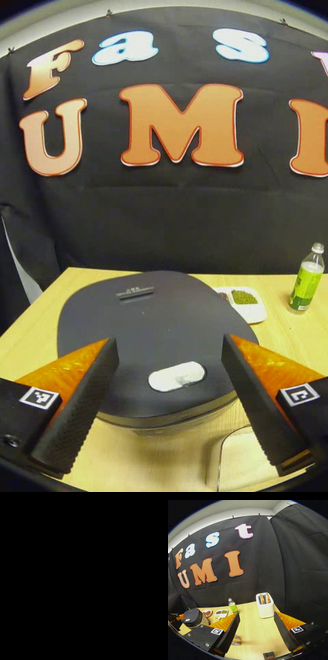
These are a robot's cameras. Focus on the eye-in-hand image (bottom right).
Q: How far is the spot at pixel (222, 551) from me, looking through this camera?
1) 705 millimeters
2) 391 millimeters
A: 1) 705 millimeters
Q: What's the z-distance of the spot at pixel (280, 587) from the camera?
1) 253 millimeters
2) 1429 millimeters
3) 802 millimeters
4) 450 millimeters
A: 3) 802 millimeters
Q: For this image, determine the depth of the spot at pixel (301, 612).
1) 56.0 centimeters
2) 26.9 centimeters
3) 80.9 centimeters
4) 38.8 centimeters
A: 1) 56.0 centimeters
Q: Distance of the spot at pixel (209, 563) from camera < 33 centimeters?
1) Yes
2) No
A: 2) No
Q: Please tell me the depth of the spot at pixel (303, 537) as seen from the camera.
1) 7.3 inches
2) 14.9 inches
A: 2) 14.9 inches
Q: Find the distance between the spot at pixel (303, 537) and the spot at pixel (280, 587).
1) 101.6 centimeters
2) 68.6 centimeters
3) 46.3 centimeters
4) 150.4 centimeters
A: 2) 68.6 centimeters
